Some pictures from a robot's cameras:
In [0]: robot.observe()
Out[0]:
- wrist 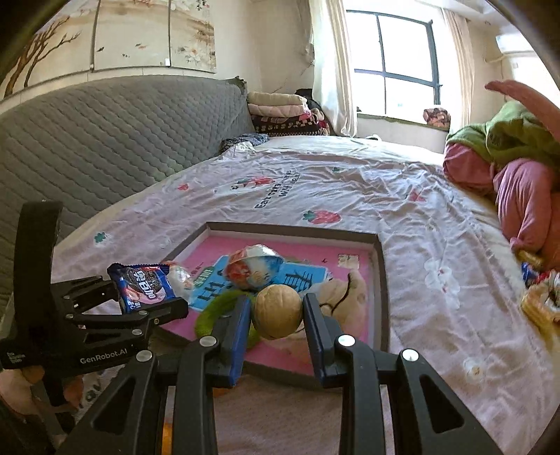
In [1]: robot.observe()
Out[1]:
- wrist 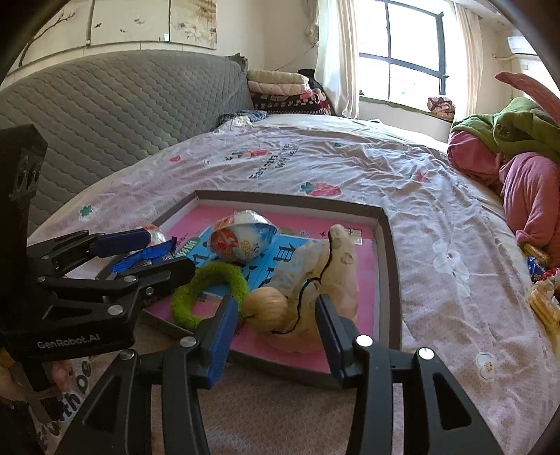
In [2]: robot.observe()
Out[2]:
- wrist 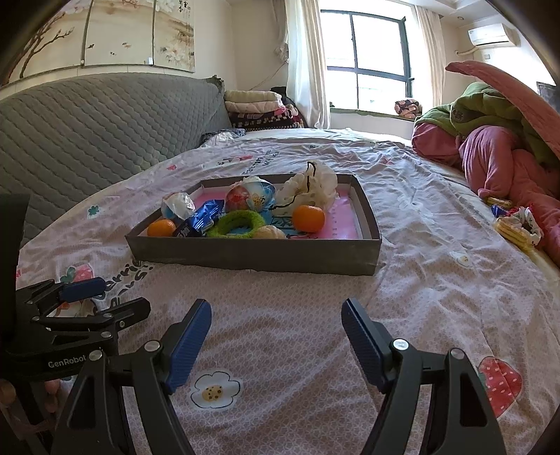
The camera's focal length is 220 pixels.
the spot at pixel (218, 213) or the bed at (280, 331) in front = The bed at (280, 331)
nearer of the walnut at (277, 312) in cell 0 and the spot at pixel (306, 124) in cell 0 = The walnut at (277, 312) in cell 0
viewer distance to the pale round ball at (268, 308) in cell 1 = 0.5 ft
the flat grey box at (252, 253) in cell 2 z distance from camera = 0.7 ft
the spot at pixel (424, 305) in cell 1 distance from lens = 0.6 ft
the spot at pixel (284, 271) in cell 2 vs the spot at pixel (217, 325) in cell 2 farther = The spot at pixel (284, 271) in cell 2
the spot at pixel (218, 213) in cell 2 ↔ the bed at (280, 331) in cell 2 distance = 0.5 ft
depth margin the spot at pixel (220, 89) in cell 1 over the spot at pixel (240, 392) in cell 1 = 3.2 ft
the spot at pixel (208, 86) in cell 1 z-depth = 3.3 ft
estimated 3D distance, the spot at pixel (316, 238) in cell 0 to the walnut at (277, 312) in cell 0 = 0.8 ft
